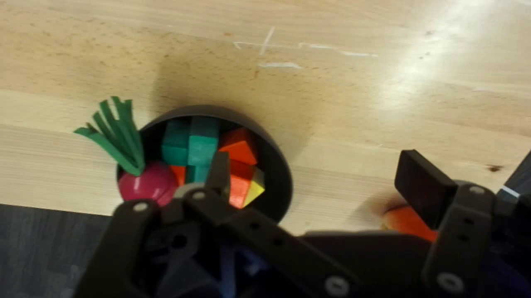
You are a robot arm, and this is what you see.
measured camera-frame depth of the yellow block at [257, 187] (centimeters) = 32
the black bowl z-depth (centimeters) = 32
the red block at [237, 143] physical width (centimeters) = 4
